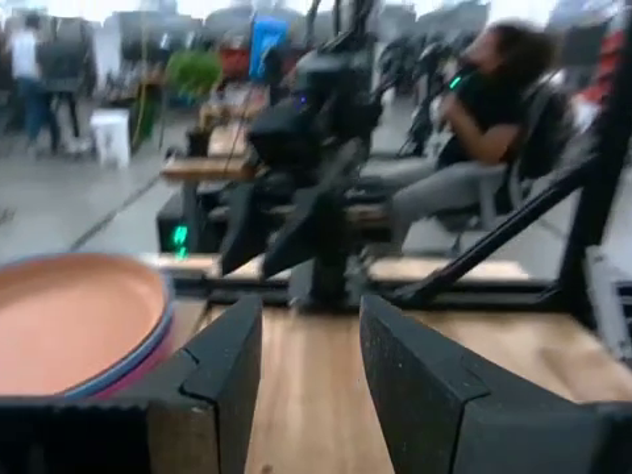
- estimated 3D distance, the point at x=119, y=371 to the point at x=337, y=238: 0.19 m
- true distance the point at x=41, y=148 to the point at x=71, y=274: 4.99 m
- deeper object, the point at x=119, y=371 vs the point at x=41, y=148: The point at x=41, y=148
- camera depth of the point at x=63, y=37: 4.04 m
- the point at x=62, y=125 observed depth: 4.32 m
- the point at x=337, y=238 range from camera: 0.35 m
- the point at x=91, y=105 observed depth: 4.30 m
